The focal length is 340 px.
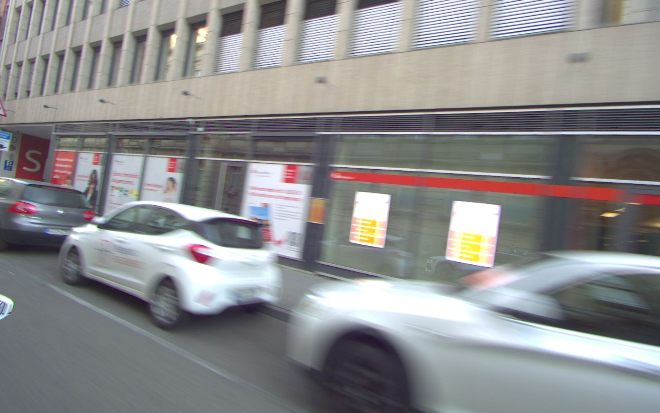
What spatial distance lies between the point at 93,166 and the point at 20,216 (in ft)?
29.1

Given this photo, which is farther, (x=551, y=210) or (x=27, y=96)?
(x=27, y=96)

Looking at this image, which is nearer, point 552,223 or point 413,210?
point 552,223

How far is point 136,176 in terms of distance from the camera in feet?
41.5

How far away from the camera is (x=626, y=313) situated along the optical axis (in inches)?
120

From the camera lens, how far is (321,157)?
873cm

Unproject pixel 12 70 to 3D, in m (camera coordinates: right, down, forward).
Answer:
(-18.46, -8.09, 19.66)

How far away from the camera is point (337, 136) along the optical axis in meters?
8.53

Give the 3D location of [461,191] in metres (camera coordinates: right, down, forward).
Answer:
(2.89, -0.51, 7.54)

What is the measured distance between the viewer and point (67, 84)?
53.7ft

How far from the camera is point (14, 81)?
64.8 feet

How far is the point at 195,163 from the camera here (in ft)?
36.6

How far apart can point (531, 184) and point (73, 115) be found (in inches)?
721

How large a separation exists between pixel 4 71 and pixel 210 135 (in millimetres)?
19179

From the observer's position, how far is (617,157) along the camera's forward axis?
22.9 feet

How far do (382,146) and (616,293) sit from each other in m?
6.27

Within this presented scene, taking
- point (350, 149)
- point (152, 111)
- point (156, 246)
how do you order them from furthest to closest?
point (152, 111) → point (350, 149) → point (156, 246)

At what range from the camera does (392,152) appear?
8.50 meters

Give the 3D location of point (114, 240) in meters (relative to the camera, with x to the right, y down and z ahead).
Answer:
(-3.06, 0.33, 4.79)

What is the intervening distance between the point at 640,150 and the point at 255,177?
8677mm

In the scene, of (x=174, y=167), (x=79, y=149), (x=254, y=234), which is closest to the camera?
(x=254, y=234)

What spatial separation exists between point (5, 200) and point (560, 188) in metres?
10.4

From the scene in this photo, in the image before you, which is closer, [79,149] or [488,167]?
[488,167]
